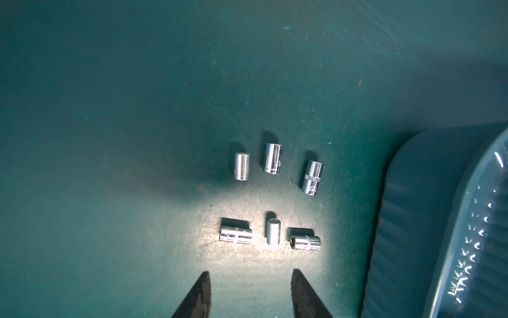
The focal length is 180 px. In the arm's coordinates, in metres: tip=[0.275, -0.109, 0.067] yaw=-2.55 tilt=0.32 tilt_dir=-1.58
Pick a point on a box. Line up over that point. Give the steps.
Box: pixel (439, 220)
Where the gripper would land: (240, 216)
Gap right in the picture ≈ 0.115 m
Gap up in the picture ≈ 0.015 m, after correcting for the viewing angle (in raw pixels, the point is below the landing spot)
Picture right, in the arm's axes = (cos(yaw), sin(yaw)) = (cos(-2.55), sin(-2.55)) = (-0.830, -0.558)
Picture up, in the arm's axes = (-sin(yaw), cos(yaw)) = (0.558, -0.830)
Move = gap right × picture right + gap up × picture up = 0.115 × (-0.830, -0.558) + 0.015 × (0.558, -0.830) = (-0.087, -0.077) m
Target = tip + move = (0.275, -0.109) + (-0.087, -0.077) = (0.188, -0.186) m
Distance to move = √((-0.087)² + (-0.077)²) = 0.116 m
Lined up to begin with (within 0.02 m)? 0.116 ≥ 0.02, so no
